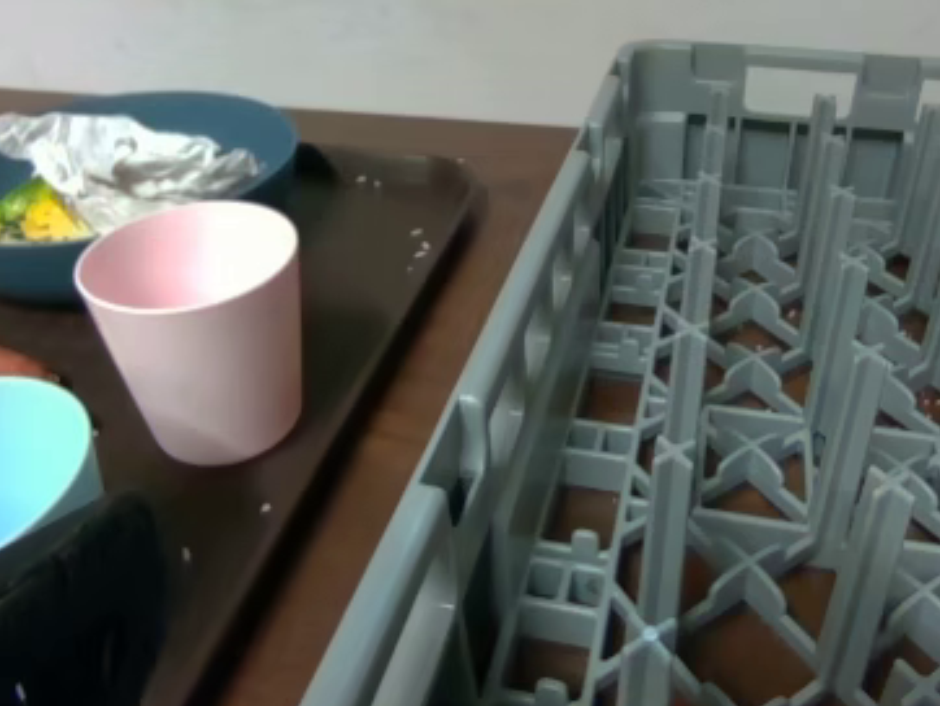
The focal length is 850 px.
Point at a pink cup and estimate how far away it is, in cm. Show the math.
Position in the image: (188, 279)
Opposite edges: (164, 215), (277, 440)
Span in the image = √((277 − 164)² + (440 − 215)²) = 252 px
True span ≈ 9.9 cm
Depth = focal length × true span ÷ span in the image = 850 × 9.9 ÷ 252 = 33.4 cm
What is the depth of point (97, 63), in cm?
66.4
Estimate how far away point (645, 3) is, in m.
0.572
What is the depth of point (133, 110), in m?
0.535
